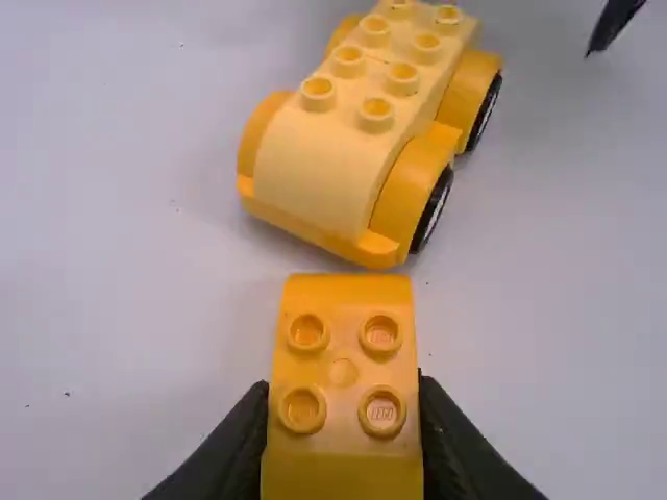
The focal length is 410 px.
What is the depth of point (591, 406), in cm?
10.5
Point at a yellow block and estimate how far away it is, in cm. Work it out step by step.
Position in the image: (344, 396)
Opposite edges: (271, 387), (417, 387)
Apparent size = 417 - 271 = 146 px
Actual size ~ 3.1 cm
Depth = focal length * actual size / apparent size = 410 * 3.1 / 146 = 8.7 cm
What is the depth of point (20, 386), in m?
0.106
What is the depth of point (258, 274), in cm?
12.4
